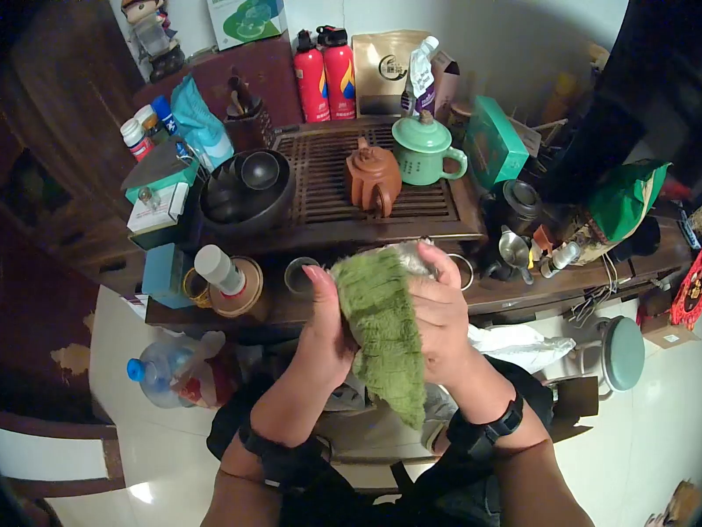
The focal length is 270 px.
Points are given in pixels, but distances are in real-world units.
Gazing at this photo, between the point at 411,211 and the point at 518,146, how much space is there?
0.23 metres

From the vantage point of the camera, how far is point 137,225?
40.4 cm

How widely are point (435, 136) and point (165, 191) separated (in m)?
0.48

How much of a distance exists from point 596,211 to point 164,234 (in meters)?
0.79

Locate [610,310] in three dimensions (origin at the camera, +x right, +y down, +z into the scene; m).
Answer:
(0.979, 0.172, 0.653)

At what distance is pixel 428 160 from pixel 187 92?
456 mm

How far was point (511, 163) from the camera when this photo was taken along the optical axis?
1.229 feet

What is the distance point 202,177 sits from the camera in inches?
17.24

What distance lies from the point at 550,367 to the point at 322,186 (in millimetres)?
937

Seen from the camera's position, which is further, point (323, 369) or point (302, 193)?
point (302, 193)

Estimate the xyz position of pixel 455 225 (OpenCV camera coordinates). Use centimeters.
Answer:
(16.8, -6.2, 40.8)

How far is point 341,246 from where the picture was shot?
1.478ft

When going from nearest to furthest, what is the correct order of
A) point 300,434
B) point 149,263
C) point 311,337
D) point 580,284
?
point 311,337, point 300,434, point 149,263, point 580,284

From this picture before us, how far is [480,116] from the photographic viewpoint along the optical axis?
461 mm

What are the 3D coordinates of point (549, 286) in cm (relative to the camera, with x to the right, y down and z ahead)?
(40.3, 4.5, 44.0)

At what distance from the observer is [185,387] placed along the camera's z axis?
1.568 feet

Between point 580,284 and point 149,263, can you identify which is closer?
point 149,263

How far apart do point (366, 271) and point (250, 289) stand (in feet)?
0.80

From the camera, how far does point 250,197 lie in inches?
16.91

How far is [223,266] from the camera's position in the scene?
13.02 inches

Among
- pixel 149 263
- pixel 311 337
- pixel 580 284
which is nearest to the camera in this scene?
pixel 311 337

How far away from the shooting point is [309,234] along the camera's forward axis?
17.42 inches
